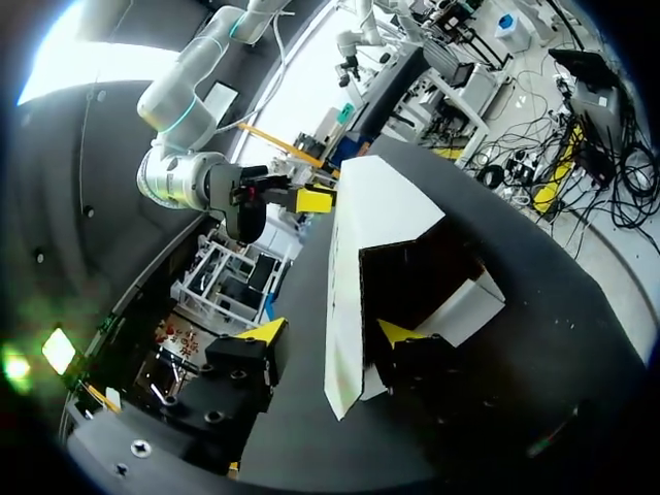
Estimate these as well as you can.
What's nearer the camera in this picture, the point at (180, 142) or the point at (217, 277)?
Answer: point at (180, 142)
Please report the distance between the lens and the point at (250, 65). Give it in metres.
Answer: 3.13
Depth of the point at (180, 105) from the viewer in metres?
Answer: 0.25
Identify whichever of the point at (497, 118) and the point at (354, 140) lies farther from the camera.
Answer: point at (354, 140)
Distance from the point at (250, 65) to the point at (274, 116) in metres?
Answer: 1.36
